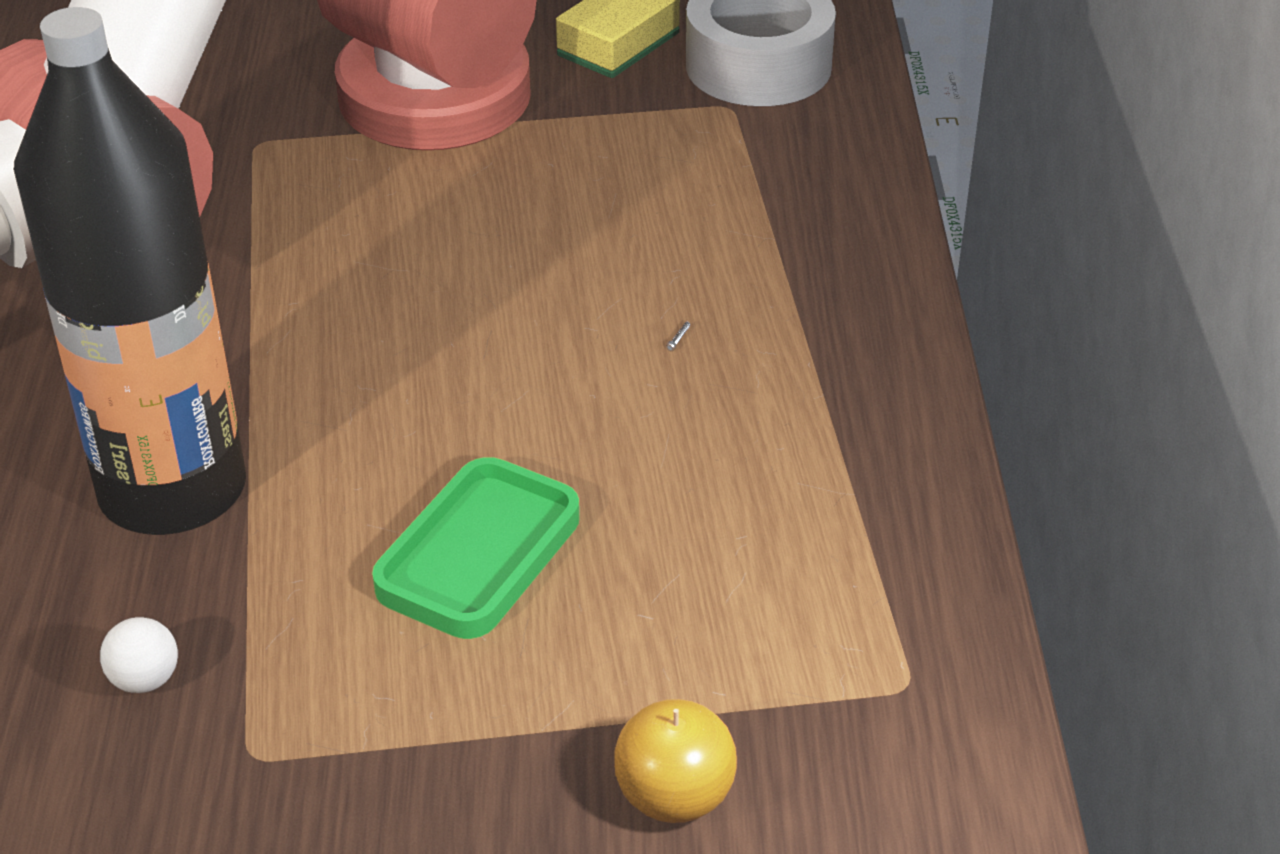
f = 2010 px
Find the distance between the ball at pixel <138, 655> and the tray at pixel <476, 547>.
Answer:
about 8.0 in
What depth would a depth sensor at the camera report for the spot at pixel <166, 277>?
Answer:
about 41.5 in
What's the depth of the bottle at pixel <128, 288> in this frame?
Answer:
about 41.1 in
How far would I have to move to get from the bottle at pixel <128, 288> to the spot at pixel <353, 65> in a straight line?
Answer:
about 18.7 in
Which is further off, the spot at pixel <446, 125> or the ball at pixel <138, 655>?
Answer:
the spot at pixel <446, 125>
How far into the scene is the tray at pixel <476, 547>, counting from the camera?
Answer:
about 45.3 in
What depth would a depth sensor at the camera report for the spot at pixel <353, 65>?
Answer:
about 58.0 in
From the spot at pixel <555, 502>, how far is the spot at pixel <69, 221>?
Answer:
about 12.8 in
